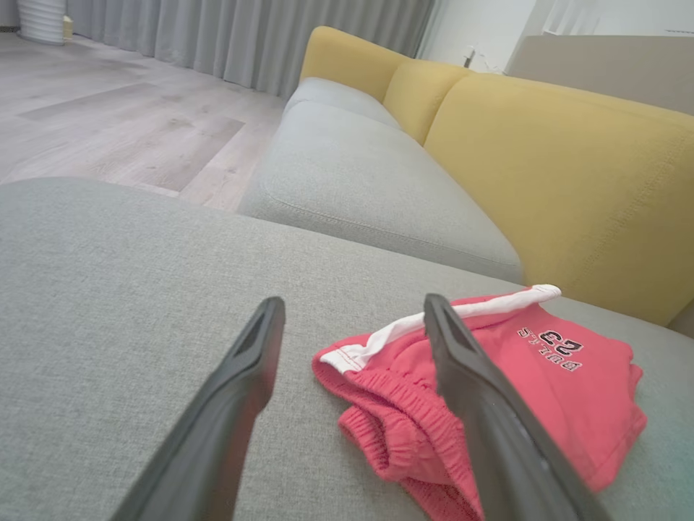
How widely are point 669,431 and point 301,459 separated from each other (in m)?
0.335

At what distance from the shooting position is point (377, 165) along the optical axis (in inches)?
32.19

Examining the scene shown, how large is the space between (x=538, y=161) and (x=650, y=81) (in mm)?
482

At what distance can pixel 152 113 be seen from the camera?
184.7 centimetres

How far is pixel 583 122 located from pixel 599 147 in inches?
4.00

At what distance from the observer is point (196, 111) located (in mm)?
2126

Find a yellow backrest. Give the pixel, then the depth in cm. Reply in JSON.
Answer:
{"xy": [575, 166], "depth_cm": 70.1}

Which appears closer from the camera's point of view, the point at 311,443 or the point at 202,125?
the point at 311,443

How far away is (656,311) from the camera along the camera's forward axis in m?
0.683

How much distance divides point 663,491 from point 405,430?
22.7 centimetres

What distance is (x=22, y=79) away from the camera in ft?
5.575

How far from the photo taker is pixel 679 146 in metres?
0.550

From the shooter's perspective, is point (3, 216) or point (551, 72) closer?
point (3, 216)

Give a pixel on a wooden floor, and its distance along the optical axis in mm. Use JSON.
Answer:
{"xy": [34, 108], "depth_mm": 1436}

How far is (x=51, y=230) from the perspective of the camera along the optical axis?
0.294 metres

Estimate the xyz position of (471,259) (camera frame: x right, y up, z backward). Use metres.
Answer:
(0.230, 0.002, -0.652)

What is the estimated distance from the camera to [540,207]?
0.766m

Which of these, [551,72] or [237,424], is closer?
[237,424]

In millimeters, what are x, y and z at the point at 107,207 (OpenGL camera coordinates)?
(-239, 53, -353)
